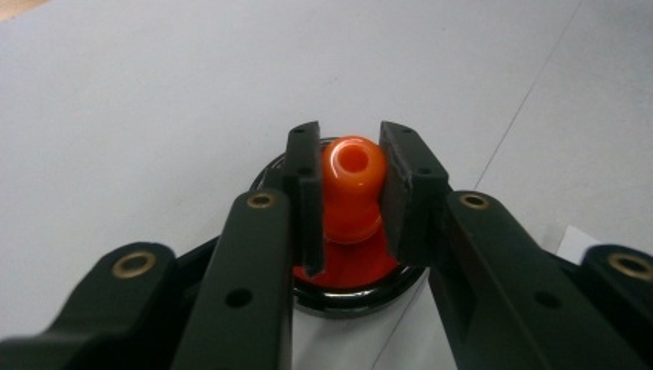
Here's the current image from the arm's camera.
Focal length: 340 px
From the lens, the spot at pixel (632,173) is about 139 mm away.
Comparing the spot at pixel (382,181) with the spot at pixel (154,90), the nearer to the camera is the spot at pixel (382,181).
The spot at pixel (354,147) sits 100 mm from the camera.
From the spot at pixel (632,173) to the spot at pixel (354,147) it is 126 mm.
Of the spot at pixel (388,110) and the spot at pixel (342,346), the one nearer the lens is the spot at pixel (342,346).
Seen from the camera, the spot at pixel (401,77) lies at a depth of 176 mm.
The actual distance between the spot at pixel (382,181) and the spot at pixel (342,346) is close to 53 mm.
